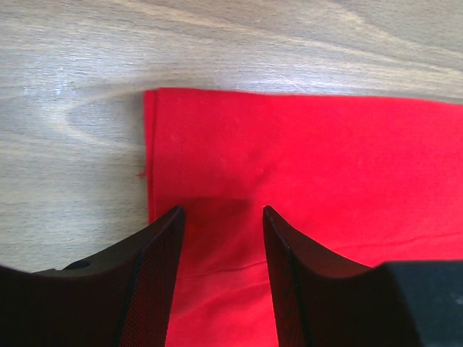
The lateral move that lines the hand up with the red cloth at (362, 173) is 87 mm right.
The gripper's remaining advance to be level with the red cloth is 34 mm.
